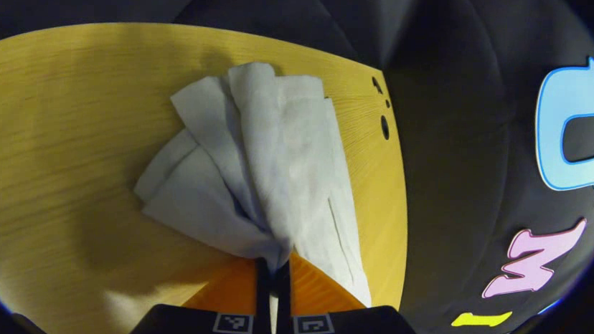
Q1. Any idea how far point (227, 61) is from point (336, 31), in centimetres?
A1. Roughly 45.2 centimetres.

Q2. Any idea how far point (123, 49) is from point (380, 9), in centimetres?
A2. Roughly 53.4 centimetres.

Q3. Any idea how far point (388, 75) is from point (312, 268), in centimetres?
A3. Roughly 56.4 centimetres.

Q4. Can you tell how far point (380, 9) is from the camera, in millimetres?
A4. Around 381 millimetres.

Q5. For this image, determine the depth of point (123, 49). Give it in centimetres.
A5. The camera is 8.2 centimetres from point (123, 49).

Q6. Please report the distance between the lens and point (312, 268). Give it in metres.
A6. About 0.115 metres.

